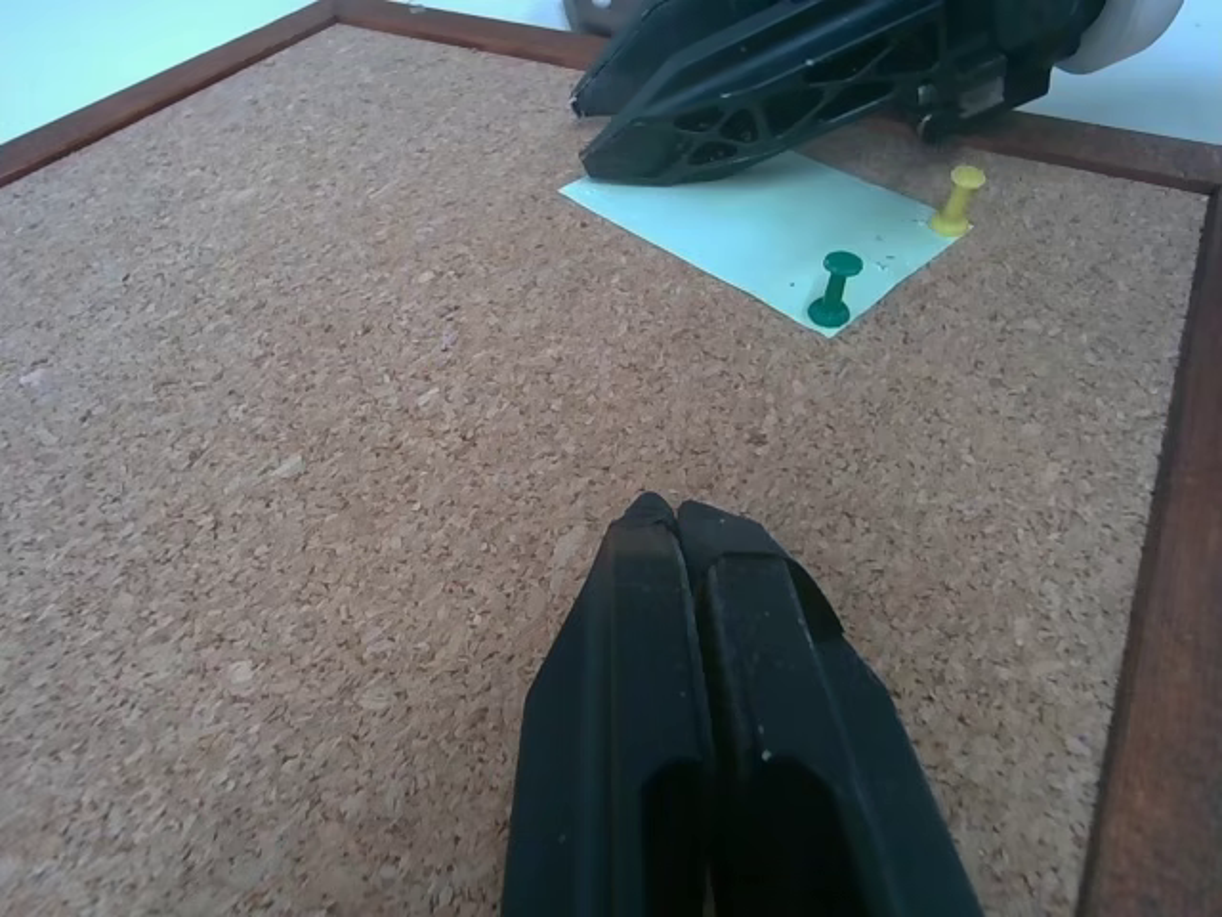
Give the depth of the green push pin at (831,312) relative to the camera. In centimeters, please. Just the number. 13.5
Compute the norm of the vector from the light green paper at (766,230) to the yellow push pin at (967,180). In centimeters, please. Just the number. 3.9
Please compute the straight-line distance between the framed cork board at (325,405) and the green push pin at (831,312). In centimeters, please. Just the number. 9.0
